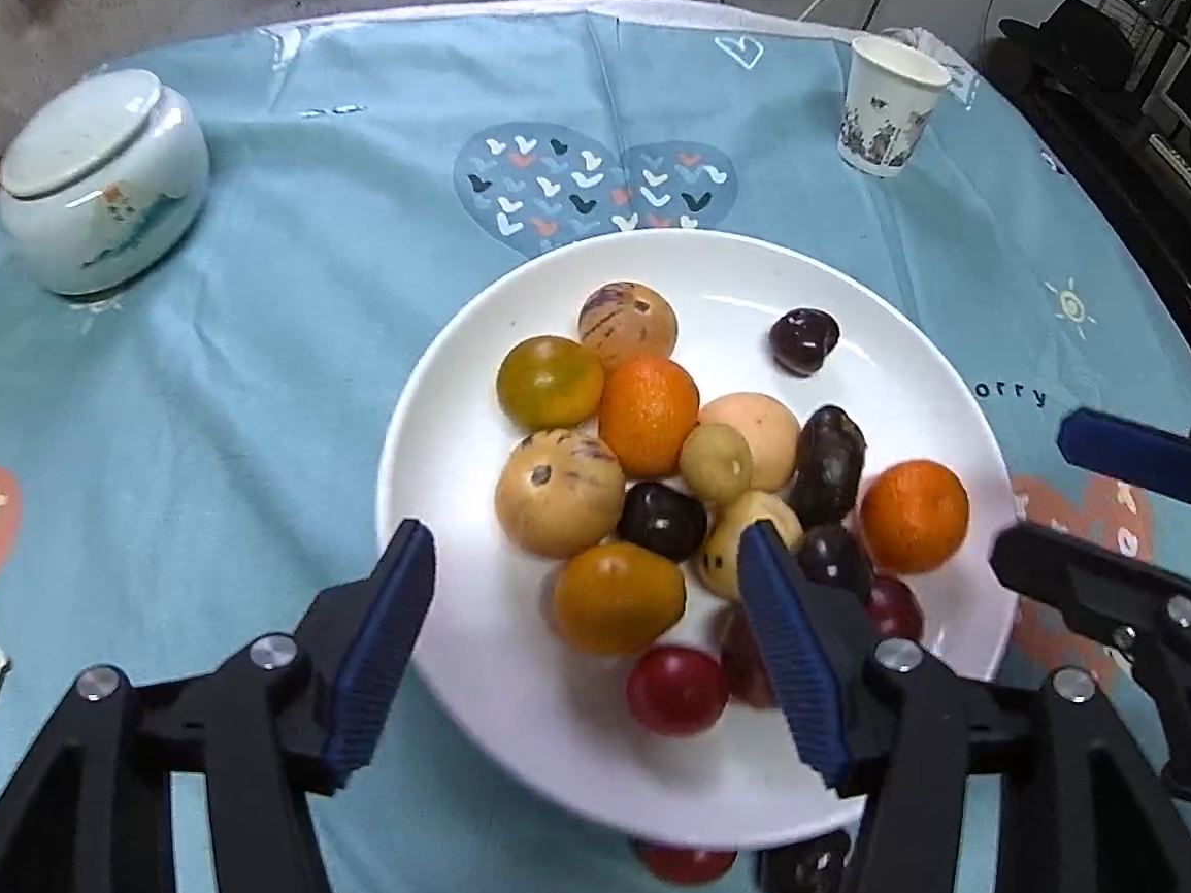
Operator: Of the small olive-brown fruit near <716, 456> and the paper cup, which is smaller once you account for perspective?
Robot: the small olive-brown fruit
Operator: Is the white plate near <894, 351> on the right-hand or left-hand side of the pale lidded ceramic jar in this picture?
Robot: right
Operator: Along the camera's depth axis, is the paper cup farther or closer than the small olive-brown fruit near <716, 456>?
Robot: farther
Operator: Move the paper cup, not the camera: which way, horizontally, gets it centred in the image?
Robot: left
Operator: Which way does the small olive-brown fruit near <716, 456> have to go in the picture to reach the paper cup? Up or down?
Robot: up
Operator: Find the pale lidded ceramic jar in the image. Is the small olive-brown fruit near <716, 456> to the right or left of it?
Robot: right
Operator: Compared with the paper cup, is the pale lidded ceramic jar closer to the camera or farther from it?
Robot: closer
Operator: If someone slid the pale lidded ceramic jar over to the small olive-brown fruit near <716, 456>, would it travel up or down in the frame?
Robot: down
